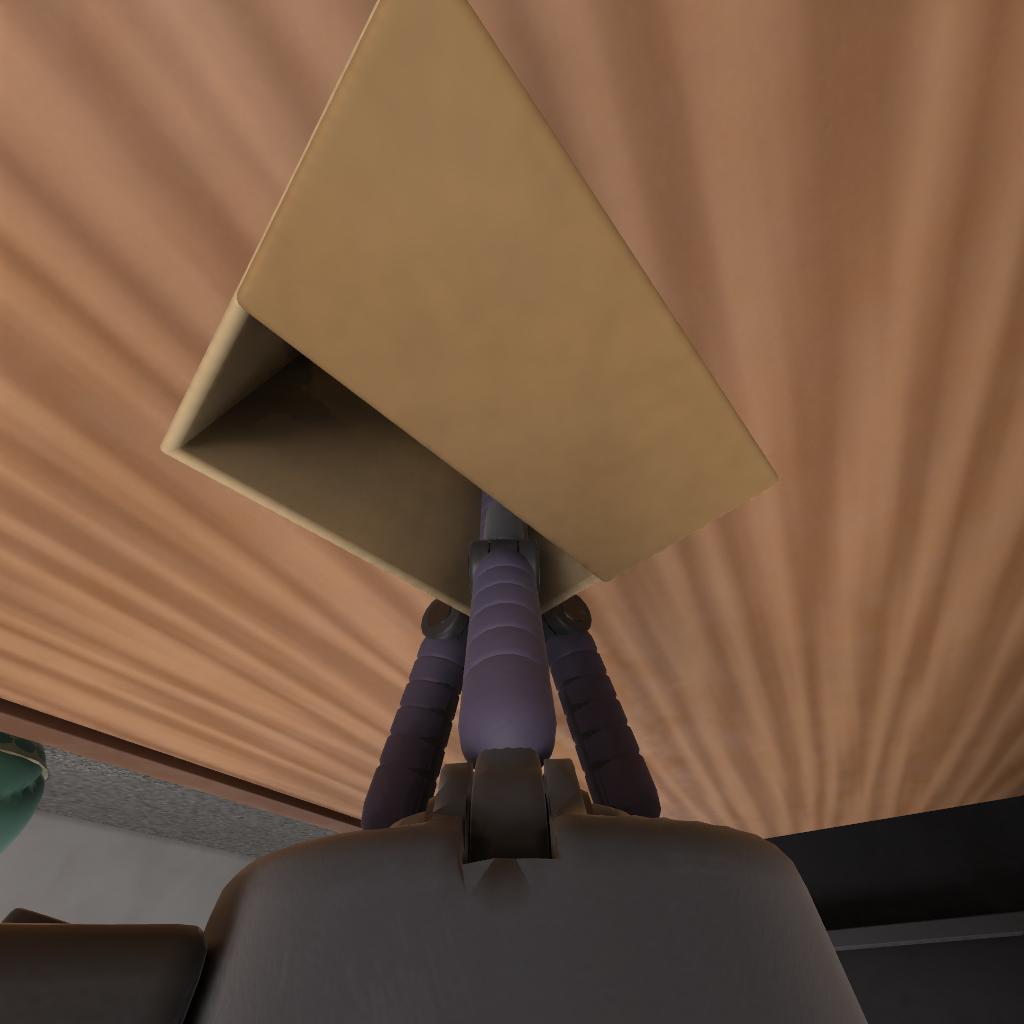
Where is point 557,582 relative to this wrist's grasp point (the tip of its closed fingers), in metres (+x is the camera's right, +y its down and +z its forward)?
(0.014, 0.016, -0.040)

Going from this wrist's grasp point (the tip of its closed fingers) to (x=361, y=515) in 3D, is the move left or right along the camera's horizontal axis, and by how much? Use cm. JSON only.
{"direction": "left", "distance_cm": 3.0}

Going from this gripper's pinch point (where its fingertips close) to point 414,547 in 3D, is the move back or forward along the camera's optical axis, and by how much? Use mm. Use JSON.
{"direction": "back", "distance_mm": 43}

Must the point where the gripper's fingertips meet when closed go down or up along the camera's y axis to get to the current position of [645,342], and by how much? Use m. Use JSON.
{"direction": "up", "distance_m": 0.023}

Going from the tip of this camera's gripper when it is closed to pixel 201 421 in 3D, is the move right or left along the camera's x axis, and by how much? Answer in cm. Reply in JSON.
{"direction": "left", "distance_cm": 4.9}

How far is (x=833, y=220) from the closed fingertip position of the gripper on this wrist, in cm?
16.9

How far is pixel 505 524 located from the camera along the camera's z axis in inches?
3.91

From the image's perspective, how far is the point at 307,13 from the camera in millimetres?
111

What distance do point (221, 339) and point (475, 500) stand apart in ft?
0.262

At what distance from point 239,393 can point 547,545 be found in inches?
3.00

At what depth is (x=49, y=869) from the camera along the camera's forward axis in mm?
2769

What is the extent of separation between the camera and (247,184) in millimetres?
133

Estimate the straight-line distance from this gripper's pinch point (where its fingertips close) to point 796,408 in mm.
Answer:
166

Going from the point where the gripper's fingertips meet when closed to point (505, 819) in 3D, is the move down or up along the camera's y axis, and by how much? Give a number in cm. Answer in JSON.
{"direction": "down", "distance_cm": 3.1}

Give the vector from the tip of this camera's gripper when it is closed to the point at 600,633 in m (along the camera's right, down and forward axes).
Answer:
(0.073, 0.096, 0.169)

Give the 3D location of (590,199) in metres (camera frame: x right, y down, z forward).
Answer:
(0.008, -0.034, 0.041)

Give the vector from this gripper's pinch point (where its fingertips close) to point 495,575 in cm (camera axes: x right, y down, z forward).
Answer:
(0.0, 1.2, -5.8)

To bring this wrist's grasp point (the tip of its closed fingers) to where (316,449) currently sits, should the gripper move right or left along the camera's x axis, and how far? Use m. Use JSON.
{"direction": "left", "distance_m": 0.041}

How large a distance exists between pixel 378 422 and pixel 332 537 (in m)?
0.046

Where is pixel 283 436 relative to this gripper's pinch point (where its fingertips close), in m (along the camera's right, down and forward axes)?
(-0.045, -0.017, -0.053)
